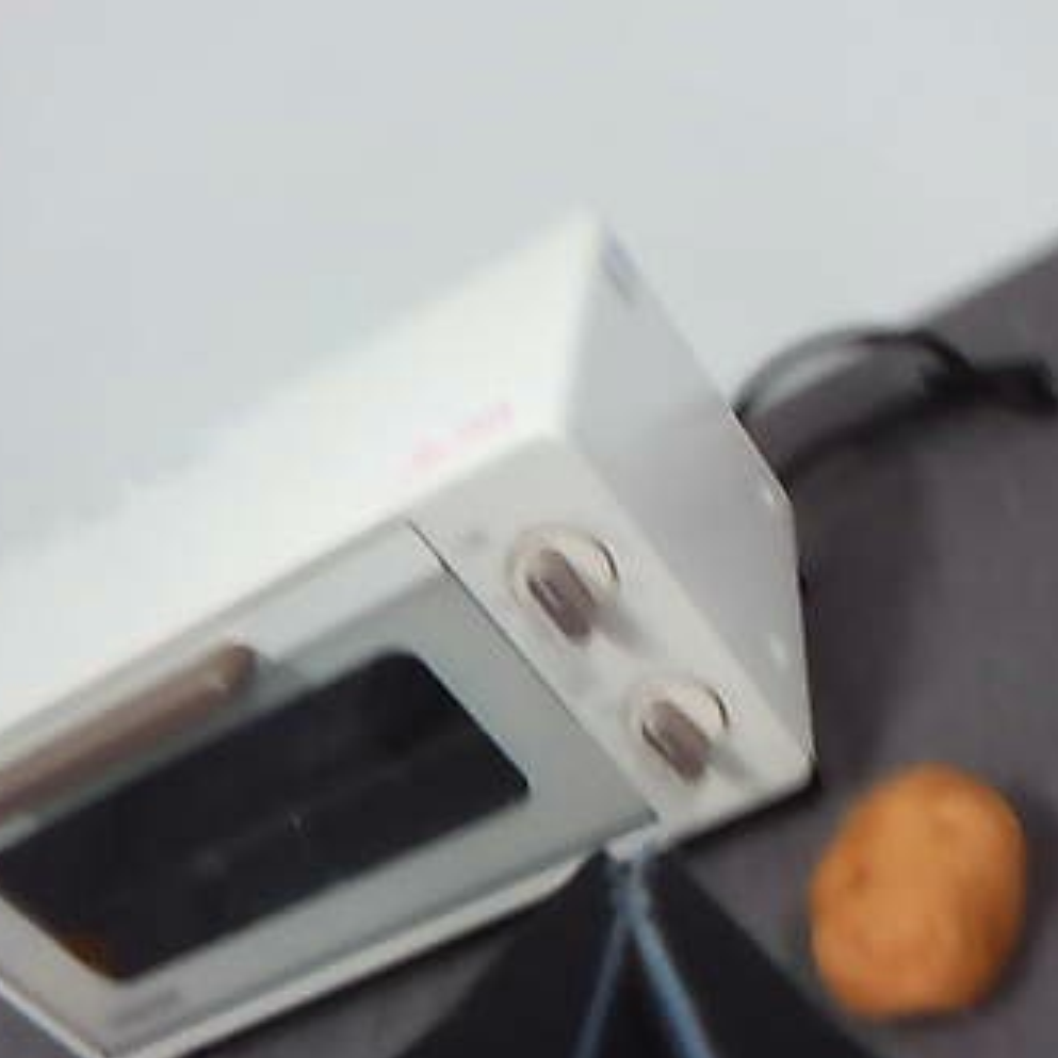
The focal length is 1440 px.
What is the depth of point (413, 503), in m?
0.474
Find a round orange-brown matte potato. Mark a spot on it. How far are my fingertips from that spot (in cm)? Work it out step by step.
Where the fingertips would meet: at (641, 881), depth ~ 13.4 cm
Round orange-brown matte potato: at (918, 886), depth ~ 43.5 cm
Ahead = object depth - fingertip depth = 43.5 - 13.4 = 30.1 cm
Right of the fingertips ~ 8.3 cm
Down from the fingertips ~ 6.0 cm
Distance = sqrt(ahead**2 + right**2 + down**2) = sqrt(30.1**2 + 8.3**2 + 6.0**2) = 31.8 cm
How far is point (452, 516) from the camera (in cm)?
47.6
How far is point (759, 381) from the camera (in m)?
0.811
